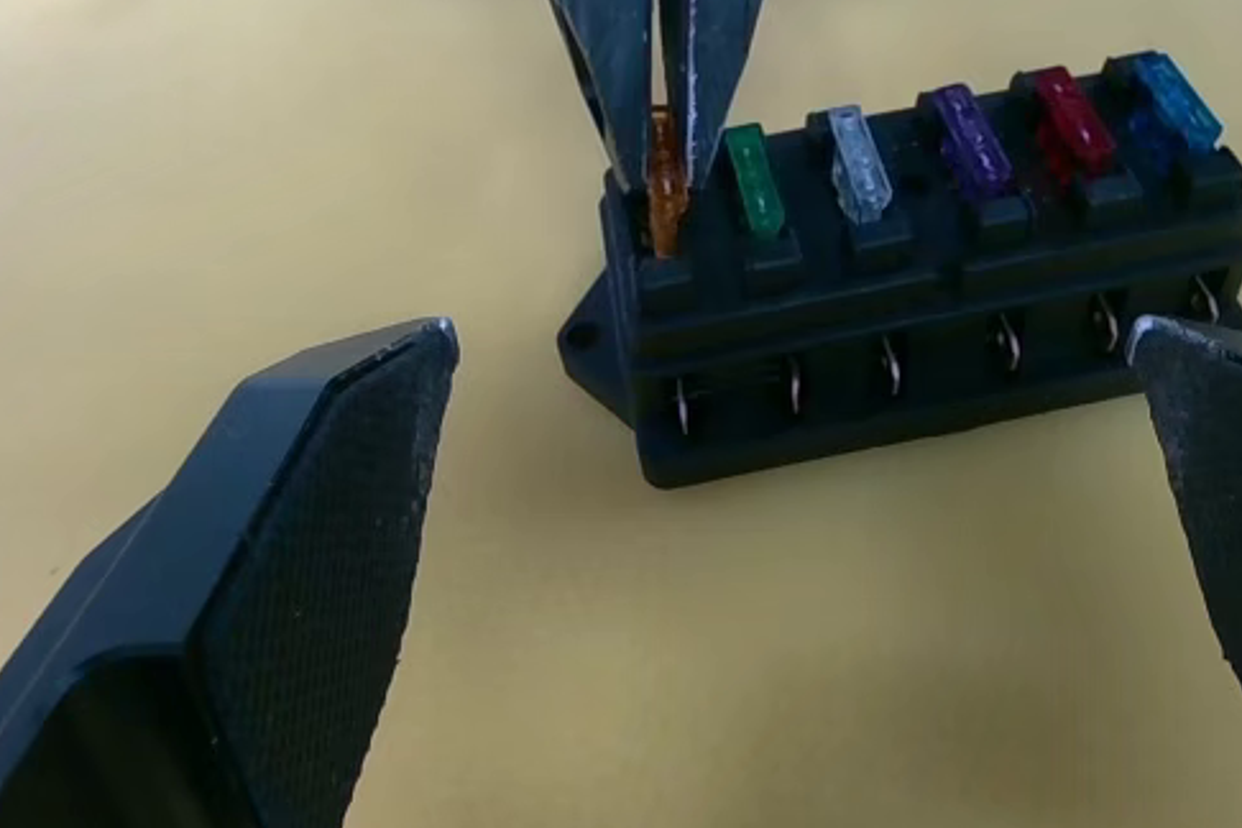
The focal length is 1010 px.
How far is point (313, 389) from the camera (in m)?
0.076
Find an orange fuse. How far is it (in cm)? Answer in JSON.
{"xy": [665, 200], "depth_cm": 14.0}
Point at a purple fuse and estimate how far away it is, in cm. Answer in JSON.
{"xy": [972, 141], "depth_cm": 14.8}
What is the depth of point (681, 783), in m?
0.124
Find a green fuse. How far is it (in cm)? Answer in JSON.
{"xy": [755, 182], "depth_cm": 14.5}
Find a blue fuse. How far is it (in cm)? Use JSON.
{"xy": [1158, 106], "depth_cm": 15.0}
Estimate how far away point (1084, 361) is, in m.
0.154
